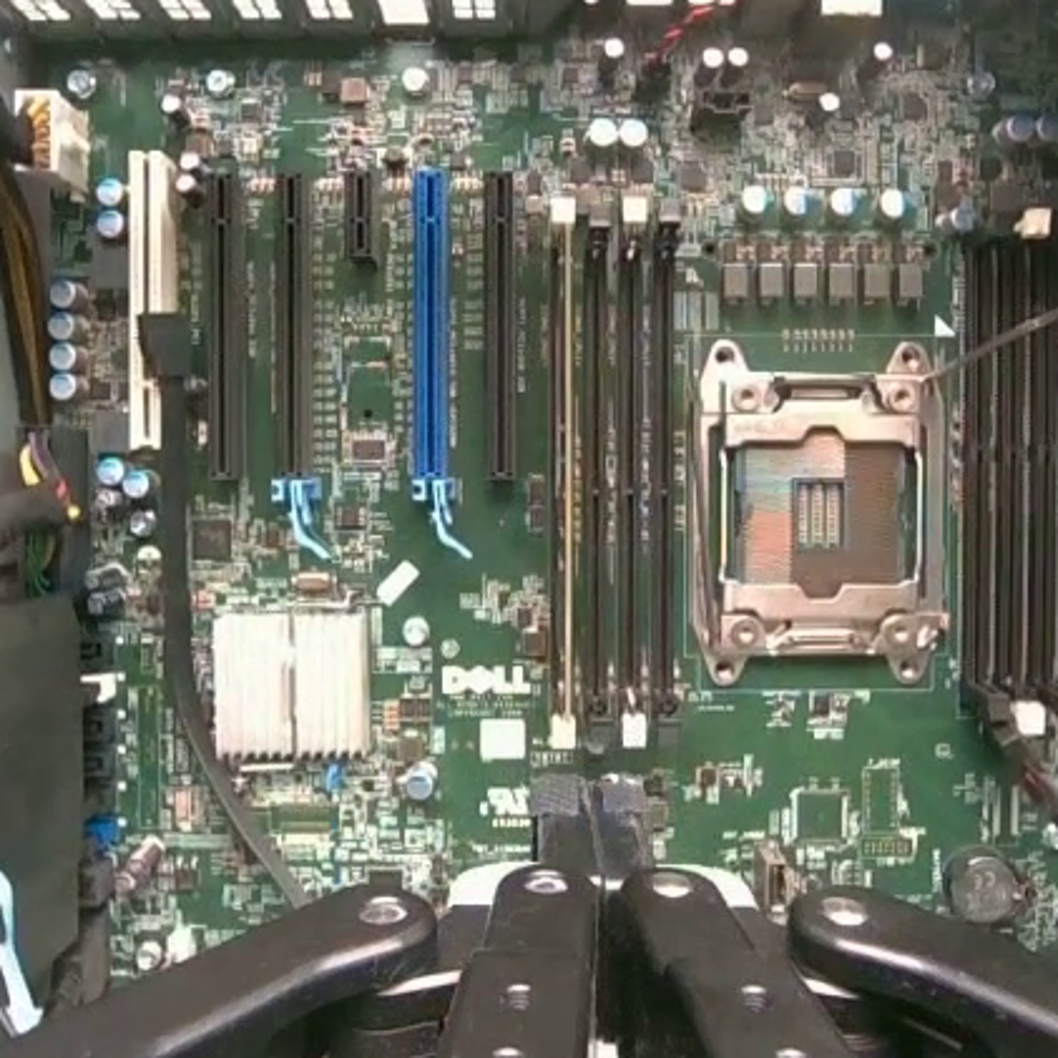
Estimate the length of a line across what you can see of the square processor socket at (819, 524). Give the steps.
Actual size ≈ 8.3 cm
Edge pixels: (817, 376), (821, 655)
Size in the image = √((821 − 817)² + (655 − 376)²) = 279 px
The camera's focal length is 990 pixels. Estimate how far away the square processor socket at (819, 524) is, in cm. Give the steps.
Distance from the camera = focal length × actual size / size in the image = 990 × 8.3 / 279 = 29.5 cm
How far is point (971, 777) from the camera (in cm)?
30.0
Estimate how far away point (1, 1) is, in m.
0.268
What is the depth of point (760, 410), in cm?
29.5
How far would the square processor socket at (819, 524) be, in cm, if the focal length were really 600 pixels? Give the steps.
Distance from the camera = focal length × actual size / size in the image = 600 × 8.3 / 279 = 17.8 cm
